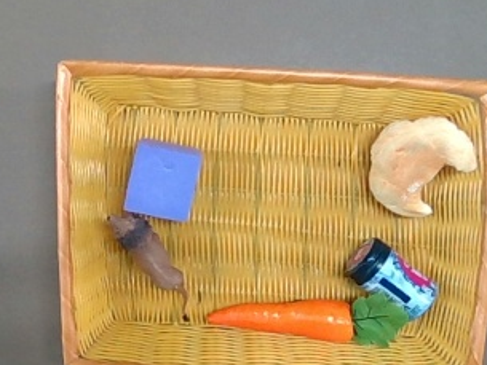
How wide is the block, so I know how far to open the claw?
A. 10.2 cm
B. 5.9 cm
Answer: B
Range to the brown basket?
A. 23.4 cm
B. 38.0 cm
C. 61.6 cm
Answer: C
